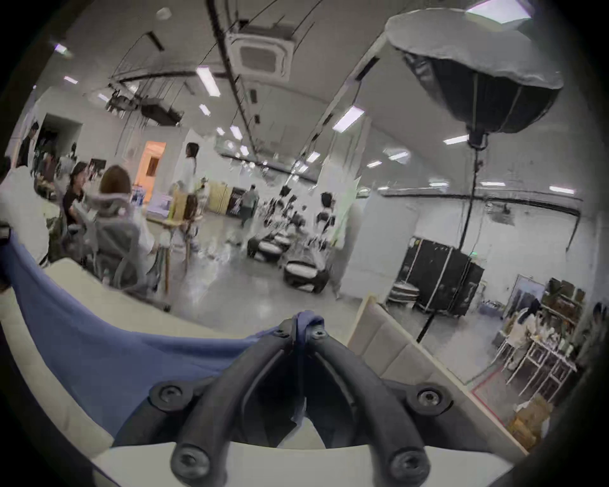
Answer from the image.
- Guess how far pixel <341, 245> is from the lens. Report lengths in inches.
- About 127.4 in from the camera.
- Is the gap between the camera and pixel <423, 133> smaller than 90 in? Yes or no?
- no
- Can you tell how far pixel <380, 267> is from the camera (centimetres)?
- Roughly 279.6 cm.
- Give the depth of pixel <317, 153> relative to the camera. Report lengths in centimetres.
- 649.4 cm, roughly.
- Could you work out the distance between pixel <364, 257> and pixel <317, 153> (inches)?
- Looks like 208.6 in.
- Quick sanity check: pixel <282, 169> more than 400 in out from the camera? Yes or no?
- no
